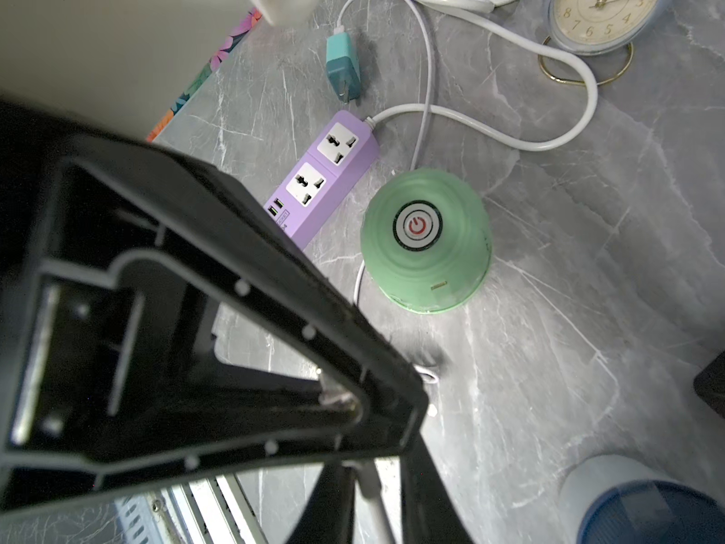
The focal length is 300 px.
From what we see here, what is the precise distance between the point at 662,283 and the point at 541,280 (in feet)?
0.271

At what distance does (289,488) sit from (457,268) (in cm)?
25.4

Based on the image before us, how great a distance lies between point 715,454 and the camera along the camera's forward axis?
202 millimetres

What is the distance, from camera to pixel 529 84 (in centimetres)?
28.4

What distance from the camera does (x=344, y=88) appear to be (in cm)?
32.2

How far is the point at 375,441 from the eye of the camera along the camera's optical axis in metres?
0.074

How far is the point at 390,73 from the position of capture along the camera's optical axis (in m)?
0.335

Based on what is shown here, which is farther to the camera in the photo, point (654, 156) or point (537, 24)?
point (537, 24)

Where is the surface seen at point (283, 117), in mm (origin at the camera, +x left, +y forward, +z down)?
(96, 373, -178)

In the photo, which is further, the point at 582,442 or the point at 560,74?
the point at 560,74

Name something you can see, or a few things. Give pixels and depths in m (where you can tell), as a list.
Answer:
- mint green grinder (426, 241): 0.175 m
- loose teal adapter (342, 66): 0.308 m
- white cable (372, 503)
- purple power strip (325, 173): 0.302 m

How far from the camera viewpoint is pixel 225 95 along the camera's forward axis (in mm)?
411

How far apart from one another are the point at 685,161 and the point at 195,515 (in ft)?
1.731

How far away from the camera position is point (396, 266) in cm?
17.8

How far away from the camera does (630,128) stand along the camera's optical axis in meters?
0.251

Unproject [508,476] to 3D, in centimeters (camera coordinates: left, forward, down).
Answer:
(-11.3, 23.7, 14.8)

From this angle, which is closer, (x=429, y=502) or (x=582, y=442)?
(x=429, y=502)

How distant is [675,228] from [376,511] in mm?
298
